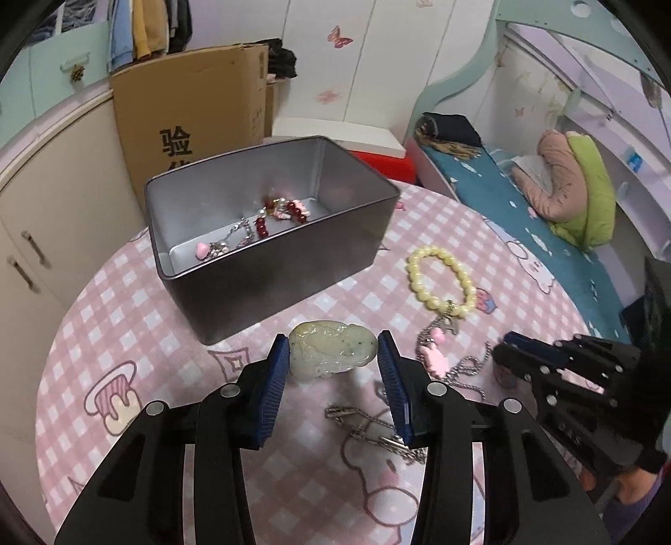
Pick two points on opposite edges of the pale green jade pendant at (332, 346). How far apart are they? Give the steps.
Actual size ≈ 2.5 cm
Opposite edges: (331, 320), (334, 374)
Apparent size = √((334 − 331)² + (374 − 320)²) = 54 px
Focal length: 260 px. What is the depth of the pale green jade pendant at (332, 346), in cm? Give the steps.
Distance = focal length × actual size / apparent size = 260 × 2.5 / 54 = 12.0 cm
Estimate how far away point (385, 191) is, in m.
0.16
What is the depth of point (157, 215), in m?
0.14
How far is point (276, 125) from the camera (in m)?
1.10
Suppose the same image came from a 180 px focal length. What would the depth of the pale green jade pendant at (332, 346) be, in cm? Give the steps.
Distance = focal length × actual size / apparent size = 180 × 2.5 / 54 = 8.3 cm
